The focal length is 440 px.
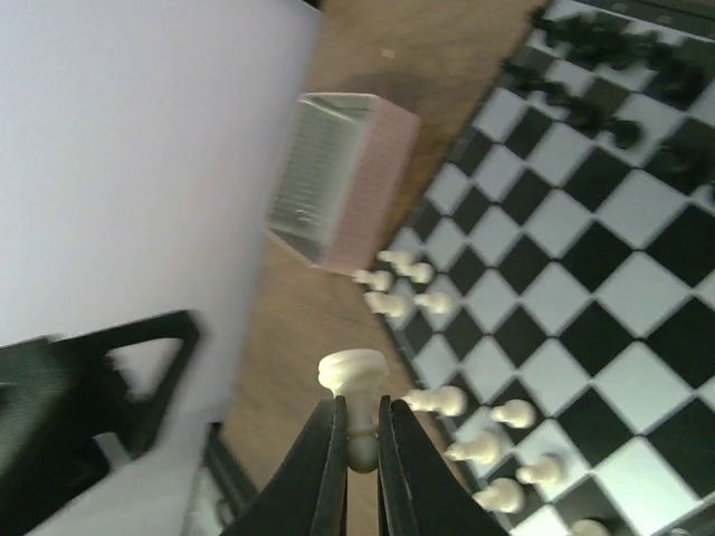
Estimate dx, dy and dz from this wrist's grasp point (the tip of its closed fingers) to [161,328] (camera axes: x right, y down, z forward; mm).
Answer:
(-87, -8, 95)

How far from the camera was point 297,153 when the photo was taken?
1.780 feet

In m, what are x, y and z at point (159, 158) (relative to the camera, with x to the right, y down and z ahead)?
(-0.283, -0.159, 0.626)

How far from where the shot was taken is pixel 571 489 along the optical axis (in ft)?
0.735

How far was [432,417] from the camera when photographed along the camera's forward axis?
0.310 metres

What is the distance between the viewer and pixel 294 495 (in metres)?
0.057

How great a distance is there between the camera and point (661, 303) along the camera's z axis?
0.676 ft

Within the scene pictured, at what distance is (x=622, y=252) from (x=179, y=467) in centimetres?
71.5

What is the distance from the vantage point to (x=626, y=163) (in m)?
0.231

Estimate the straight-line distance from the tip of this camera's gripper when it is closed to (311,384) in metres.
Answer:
0.399

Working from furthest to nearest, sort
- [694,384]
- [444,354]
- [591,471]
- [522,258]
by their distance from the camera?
[444,354]
[522,258]
[591,471]
[694,384]

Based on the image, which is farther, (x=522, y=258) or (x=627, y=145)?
(x=522, y=258)

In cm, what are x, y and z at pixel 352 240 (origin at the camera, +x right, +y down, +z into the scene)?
(-0.3, -2.6, 42.0)

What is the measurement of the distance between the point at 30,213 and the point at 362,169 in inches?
17.74

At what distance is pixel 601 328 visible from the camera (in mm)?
226

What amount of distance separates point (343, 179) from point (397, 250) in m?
0.165

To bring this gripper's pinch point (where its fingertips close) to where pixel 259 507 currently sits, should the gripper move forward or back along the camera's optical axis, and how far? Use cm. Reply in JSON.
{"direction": "back", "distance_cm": 4.1}

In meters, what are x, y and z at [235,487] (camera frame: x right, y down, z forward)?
(-0.161, 0.295, 0.581)

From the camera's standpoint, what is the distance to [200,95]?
2.119ft

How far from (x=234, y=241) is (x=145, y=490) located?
413mm

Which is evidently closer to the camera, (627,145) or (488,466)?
(627,145)

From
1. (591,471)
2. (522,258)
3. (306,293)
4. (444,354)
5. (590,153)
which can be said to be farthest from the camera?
(306,293)

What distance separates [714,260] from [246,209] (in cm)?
61.9

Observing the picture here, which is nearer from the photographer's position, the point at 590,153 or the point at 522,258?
the point at 590,153

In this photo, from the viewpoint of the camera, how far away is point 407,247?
36.5 centimetres

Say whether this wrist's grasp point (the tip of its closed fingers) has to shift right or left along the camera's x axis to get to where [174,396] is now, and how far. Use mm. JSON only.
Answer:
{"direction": "left", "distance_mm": 83}

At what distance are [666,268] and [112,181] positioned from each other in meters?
0.635
